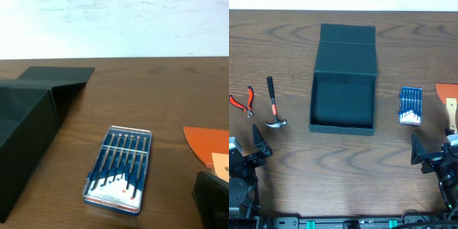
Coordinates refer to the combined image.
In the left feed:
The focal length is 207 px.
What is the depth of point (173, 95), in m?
0.422
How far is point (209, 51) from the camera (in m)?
0.535
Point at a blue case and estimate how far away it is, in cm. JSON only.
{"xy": [120, 166], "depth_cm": 29.0}
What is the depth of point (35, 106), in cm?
28.7
